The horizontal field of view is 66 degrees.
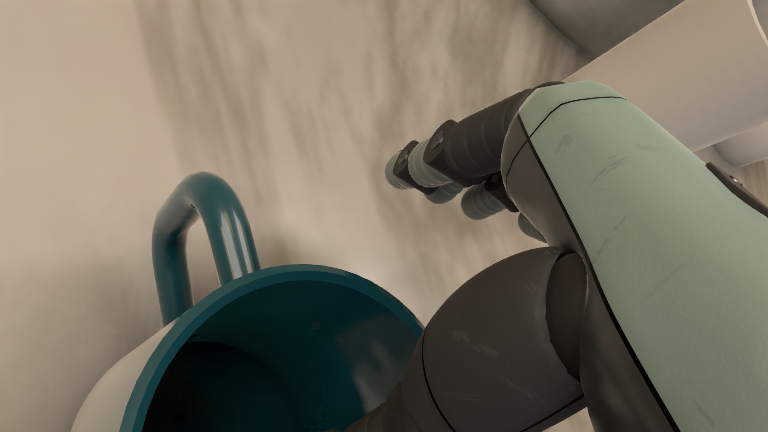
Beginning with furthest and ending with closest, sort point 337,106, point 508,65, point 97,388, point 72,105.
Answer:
point 508,65, point 337,106, point 72,105, point 97,388

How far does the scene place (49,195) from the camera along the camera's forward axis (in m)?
0.205

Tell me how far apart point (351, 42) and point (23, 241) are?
0.182 meters

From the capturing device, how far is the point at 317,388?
0.205 m

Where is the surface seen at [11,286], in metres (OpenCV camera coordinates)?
(-0.120, 0.023, 0.190)

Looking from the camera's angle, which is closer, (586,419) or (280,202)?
(280,202)

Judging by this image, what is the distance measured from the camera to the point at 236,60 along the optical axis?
0.265m

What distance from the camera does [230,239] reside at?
5.80 inches

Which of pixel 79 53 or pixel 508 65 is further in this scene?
pixel 508 65

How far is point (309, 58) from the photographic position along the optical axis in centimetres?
28.9

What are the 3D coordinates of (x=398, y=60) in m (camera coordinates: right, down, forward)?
(0.008, -0.086, 0.324)

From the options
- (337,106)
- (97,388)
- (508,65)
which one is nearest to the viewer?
(97,388)

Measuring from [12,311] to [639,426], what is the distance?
0.621 ft

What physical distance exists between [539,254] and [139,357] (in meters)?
0.092

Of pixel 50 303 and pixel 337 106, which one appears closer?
pixel 50 303

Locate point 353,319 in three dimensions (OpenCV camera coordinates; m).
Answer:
(-0.009, 0.029, 0.166)

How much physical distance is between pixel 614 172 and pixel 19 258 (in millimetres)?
186

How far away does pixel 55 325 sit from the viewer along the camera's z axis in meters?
0.194

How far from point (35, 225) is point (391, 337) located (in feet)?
0.425

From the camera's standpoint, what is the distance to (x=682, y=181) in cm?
9.5

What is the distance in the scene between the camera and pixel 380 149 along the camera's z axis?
0.296m

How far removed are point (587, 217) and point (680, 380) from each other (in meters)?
0.033

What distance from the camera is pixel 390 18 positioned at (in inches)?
13.04
